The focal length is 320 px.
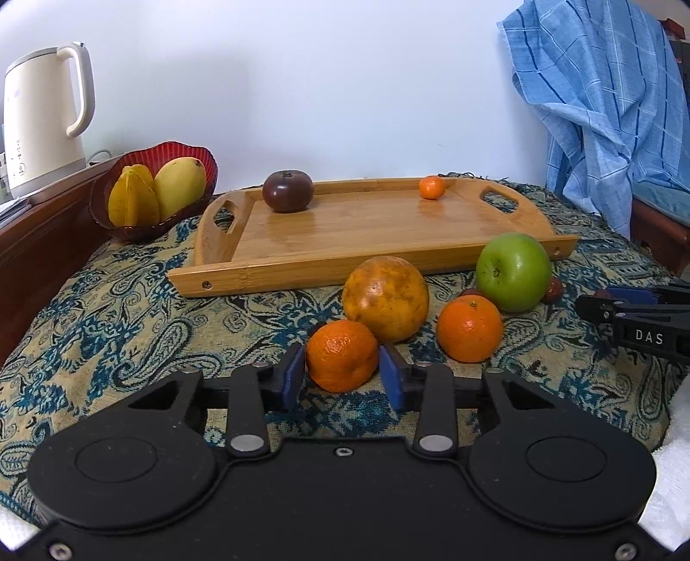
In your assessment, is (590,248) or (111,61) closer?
(590,248)

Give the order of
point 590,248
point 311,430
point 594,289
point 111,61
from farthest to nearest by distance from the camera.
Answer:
point 111,61, point 590,248, point 594,289, point 311,430

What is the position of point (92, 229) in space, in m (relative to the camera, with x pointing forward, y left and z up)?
(0.407, 0.411, 0.070)

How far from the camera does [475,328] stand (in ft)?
0.554

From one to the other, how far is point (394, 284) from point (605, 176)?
0.556 m

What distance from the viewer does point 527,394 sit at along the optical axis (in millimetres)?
80

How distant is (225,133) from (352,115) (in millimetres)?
267

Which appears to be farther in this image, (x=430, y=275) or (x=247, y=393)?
(x=430, y=275)

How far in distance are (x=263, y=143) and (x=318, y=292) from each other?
0.489 m

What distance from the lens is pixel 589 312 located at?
0.628 feet

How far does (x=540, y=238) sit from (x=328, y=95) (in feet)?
1.675

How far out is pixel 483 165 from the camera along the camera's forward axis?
69.3 cm

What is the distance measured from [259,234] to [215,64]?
1.520 feet

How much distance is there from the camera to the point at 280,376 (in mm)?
107

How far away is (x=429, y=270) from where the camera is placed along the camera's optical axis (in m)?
0.257

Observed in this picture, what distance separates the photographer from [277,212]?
396 mm

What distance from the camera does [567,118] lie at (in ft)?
1.541

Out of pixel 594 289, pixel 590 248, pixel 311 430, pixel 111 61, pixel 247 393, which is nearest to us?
pixel 247 393

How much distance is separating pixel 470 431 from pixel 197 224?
35.9cm

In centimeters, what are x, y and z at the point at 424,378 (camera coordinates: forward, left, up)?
(10.4, -2.8, -3.6)

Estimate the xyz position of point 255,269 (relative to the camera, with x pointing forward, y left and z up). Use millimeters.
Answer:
(234, 66, 2)

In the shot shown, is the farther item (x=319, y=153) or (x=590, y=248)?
(x=319, y=153)

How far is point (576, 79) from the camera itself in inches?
18.67
